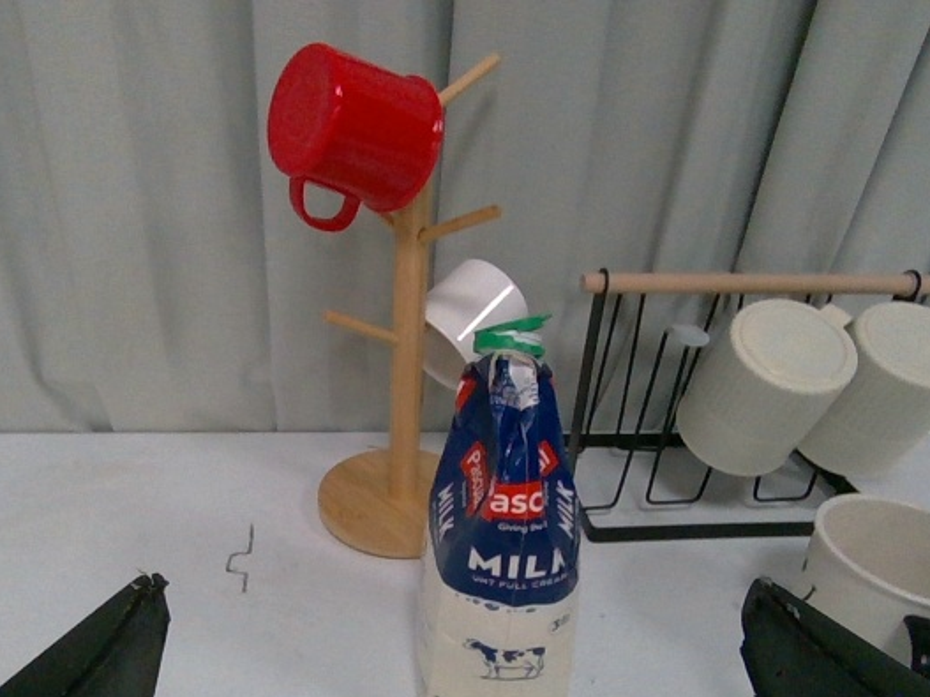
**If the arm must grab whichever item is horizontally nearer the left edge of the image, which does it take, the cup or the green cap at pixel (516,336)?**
the cup

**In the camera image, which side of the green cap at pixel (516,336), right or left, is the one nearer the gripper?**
left

